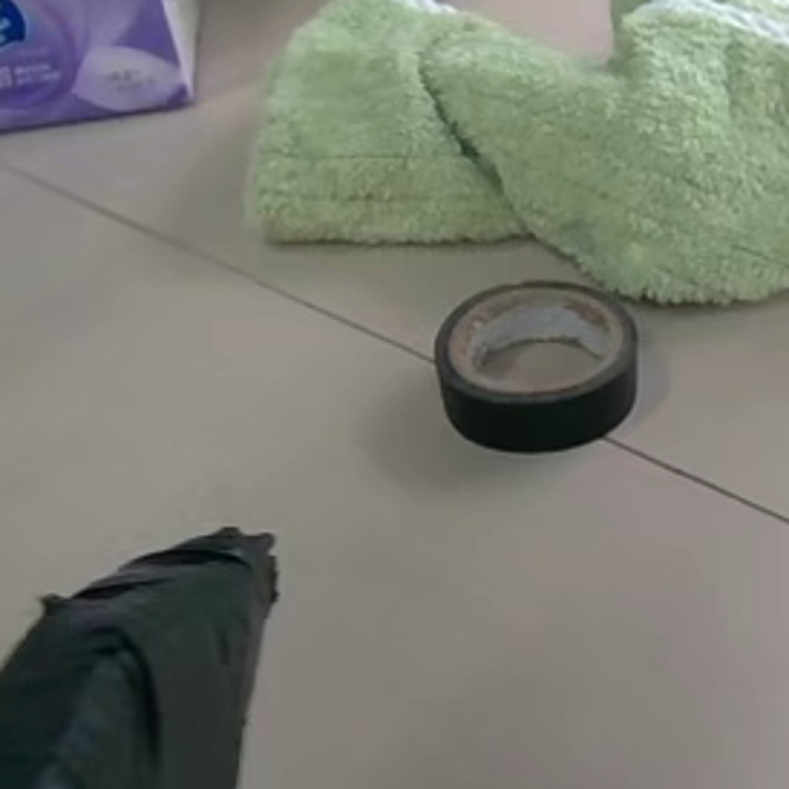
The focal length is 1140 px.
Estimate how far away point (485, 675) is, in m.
0.235
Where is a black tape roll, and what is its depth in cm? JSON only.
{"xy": [542, 416], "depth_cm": 27.5}
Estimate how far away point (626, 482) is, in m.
0.271
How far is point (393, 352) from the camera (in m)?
0.313
